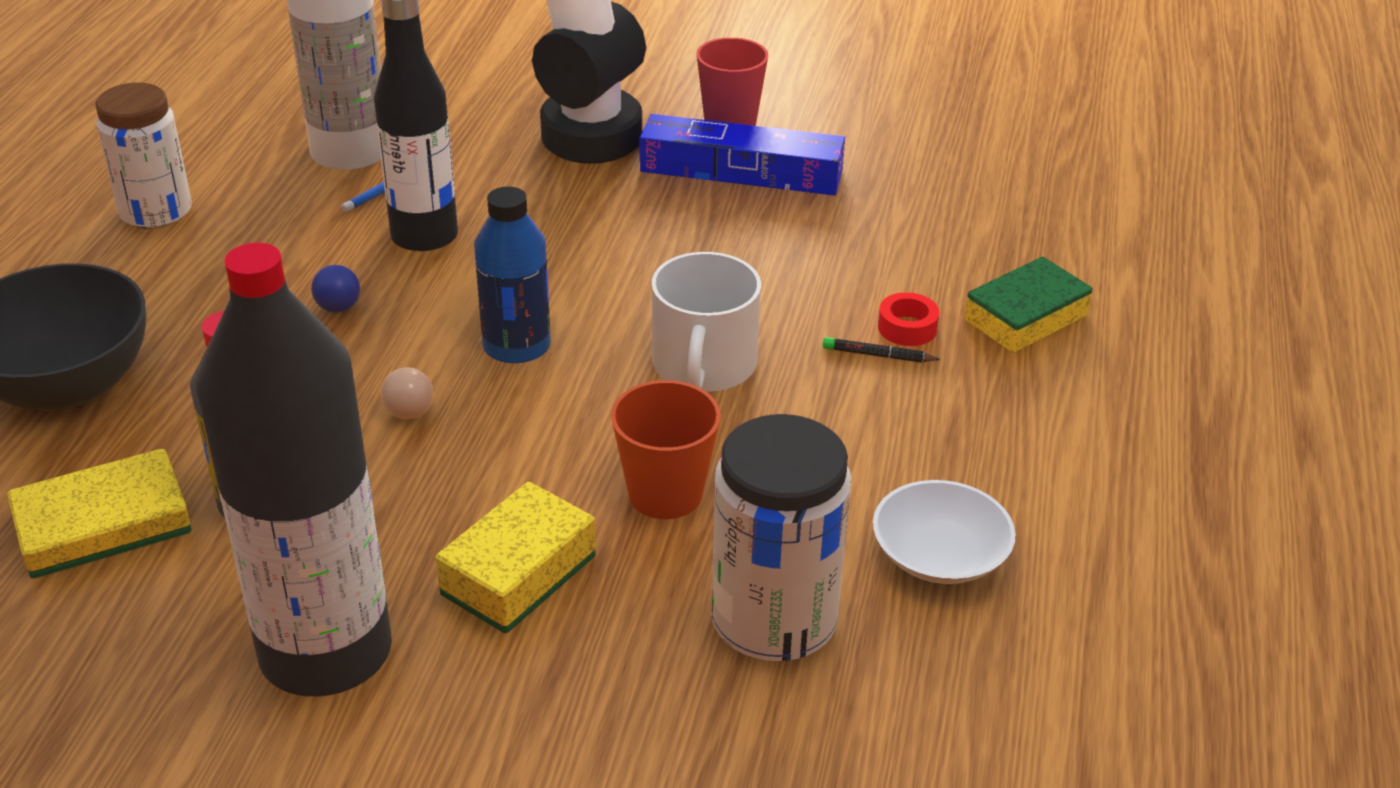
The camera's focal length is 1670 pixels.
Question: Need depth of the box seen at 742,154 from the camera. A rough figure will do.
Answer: 1.5 metres

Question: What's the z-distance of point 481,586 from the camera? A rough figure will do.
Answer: 1.1 metres

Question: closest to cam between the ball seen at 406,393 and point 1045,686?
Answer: point 1045,686

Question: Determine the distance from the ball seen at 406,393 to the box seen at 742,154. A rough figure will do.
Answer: 0.4 metres

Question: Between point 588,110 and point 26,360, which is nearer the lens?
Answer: point 26,360

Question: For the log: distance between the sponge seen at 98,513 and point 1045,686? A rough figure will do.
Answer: 0.7 metres

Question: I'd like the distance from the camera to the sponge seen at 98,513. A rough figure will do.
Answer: 1.2 metres

